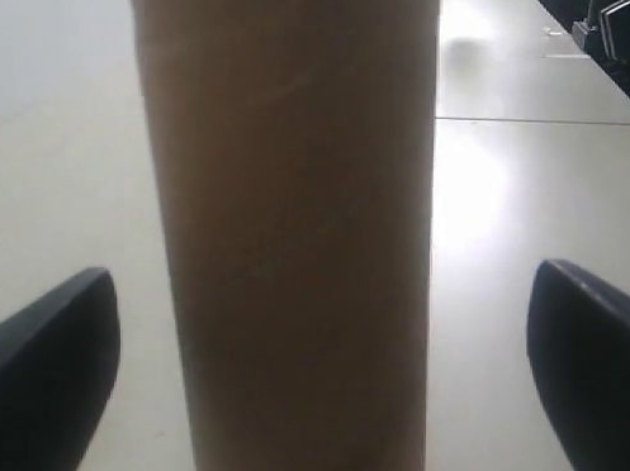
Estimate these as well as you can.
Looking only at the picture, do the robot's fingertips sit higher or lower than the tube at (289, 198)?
lower

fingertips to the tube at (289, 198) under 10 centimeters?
yes

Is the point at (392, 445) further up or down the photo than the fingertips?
down

